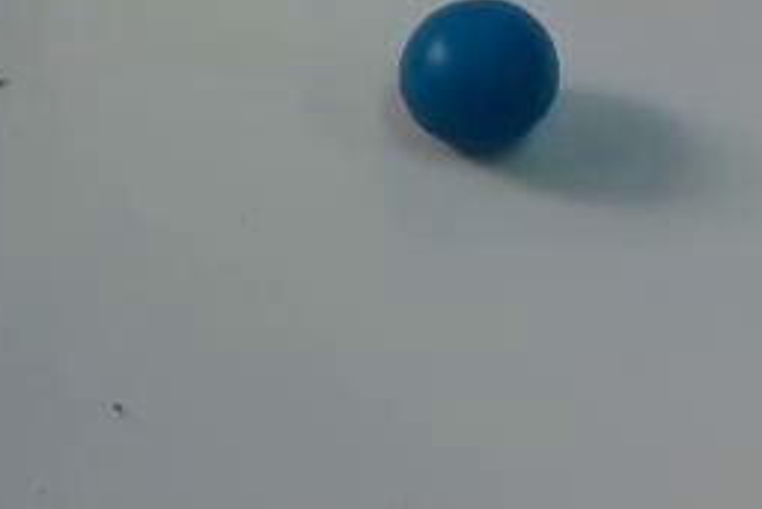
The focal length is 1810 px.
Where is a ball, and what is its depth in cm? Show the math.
Pixel: (483, 75)
Edge pixels: (423, 131), (537, 18)
Apparent span = sqrt((537 - 423)**2 + (131 - 18)**2) = 161 px
Real span ~ 4.4 cm
Distance from the camera = focal length * real span / apparent span = 1810 * 4.4 / 161 = 49.5 cm
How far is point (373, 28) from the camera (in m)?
0.549
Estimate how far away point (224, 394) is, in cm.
46.0
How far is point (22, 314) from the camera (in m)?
0.476
